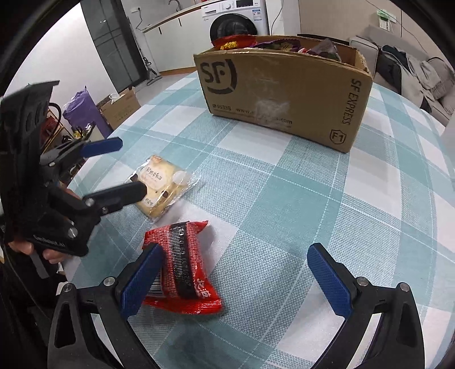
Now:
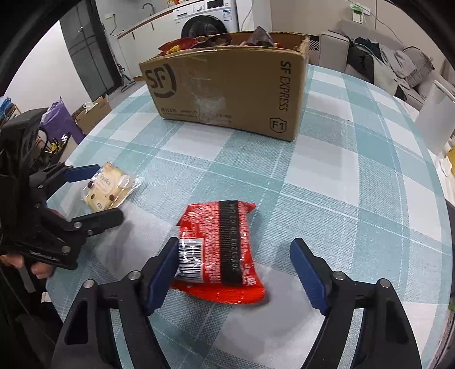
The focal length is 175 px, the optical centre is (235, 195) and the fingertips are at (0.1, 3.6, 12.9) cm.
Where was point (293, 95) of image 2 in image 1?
[357, 111]
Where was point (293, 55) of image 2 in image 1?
[364, 76]
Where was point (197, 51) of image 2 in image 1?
[267, 52]
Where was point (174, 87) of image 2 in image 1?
[233, 84]
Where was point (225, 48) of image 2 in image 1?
[299, 55]
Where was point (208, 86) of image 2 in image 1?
[273, 89]
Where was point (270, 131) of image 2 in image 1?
[329, 141]
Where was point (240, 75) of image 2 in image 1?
[310, 84]
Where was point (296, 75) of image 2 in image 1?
[363, 93]
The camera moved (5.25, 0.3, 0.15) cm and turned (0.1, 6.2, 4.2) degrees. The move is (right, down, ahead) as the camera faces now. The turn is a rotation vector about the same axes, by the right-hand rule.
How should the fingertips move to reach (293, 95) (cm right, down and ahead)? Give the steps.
In image 1: (357, 111)
Lens distortion: too large to triangulate
Depth ≈ 15.8 cm
Right of the camera ≈ 6.2 cm
Down from the camera ≈ -10.8 cm
Offset = (right, down, depth) - fingertips = (6.2, -10.8, 15.8) - (0.1, 3.6, 12.9) = (6.1, -14.4, 2.9) cm
Between the fingers? no
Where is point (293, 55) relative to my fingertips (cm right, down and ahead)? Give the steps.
In image 1: (364, 76)
Lens distortion: too large to triangulate
Depth ≈ 11.8 cm
Right of the camera ≈ 5.4 cm
Down from the camera ≈ -13.3 cm
Offset = (right, down, depth) - fingertips = (5.4, -13.3, 11.8) - (0.1, 3.6, 12.9) = (5.3, -16.9, -1.1) cm
Between the fingers? no
